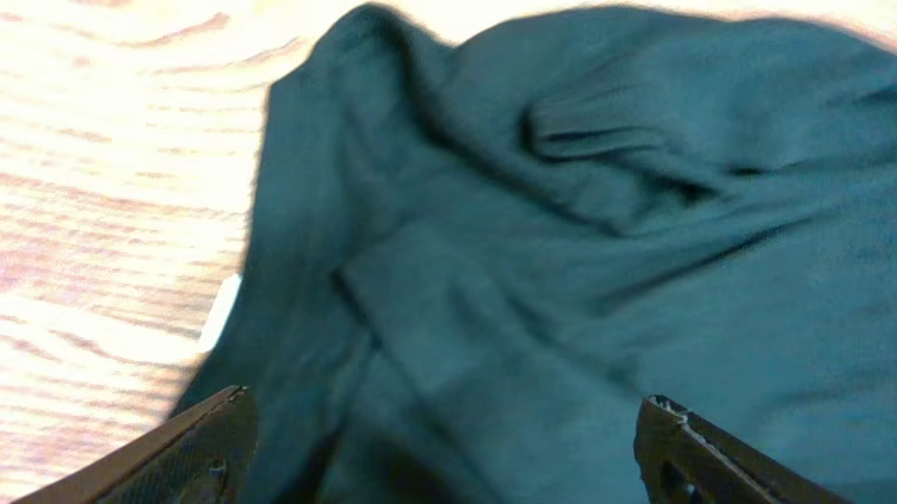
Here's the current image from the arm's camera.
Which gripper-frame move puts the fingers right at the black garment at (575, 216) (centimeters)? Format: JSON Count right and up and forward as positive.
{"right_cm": 5.3, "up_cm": 0.2, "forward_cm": 10.8}

